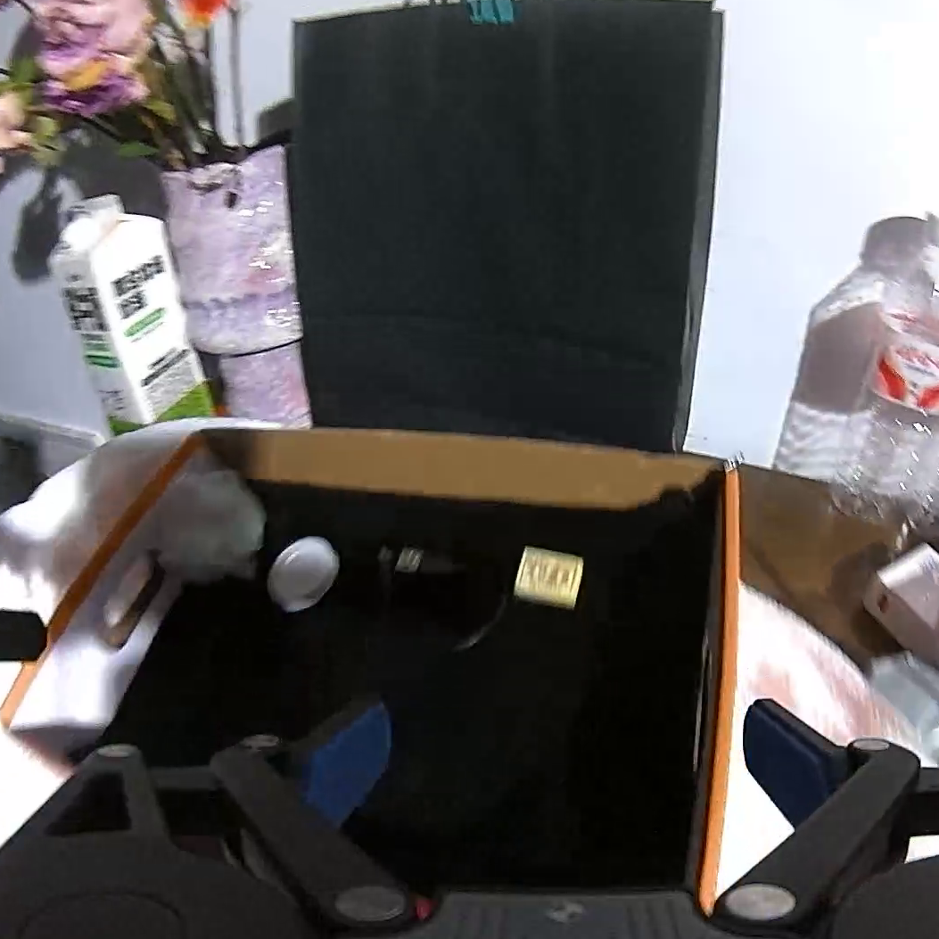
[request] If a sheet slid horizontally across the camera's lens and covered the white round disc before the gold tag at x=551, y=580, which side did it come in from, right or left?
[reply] left
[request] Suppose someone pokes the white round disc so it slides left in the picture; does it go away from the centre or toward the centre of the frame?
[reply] away from the centre
